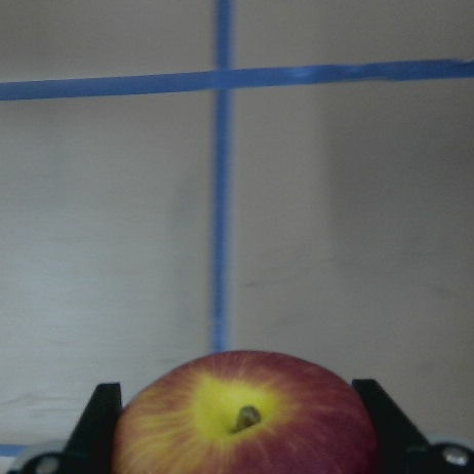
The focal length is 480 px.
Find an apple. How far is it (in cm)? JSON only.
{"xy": [232, 411], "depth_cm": 13.5}
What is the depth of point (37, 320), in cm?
30.7
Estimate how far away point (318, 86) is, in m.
0.26
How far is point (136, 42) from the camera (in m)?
0.27
